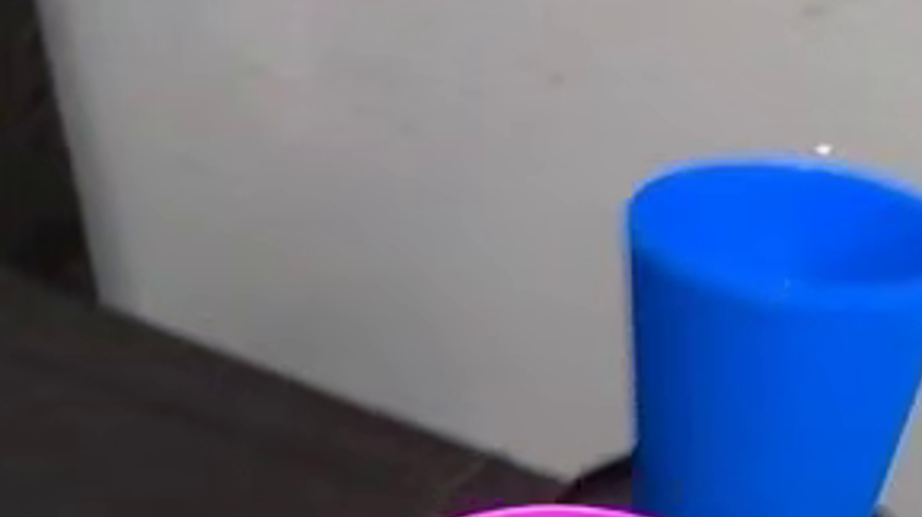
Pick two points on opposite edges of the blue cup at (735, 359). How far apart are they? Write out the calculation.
Real span ~ 5.4 cm
Opposite edges: (632, 320), (907, 424)
Apparent span = sqrt((907 - 632)**2 + (424 - 320)**2) = 294 px
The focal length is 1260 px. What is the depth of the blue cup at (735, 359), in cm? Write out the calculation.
Depth = focal length * real span / apparent span = 1260 * 5.4 / 294 = 23.1 cm
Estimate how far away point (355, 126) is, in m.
0.801
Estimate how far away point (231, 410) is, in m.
0.486
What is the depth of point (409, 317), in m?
0.846
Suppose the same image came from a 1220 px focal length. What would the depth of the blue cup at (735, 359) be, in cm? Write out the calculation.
Depth = focal length * real span / apparent span = 1220 * 5.4 / 294 = 22.4 cm
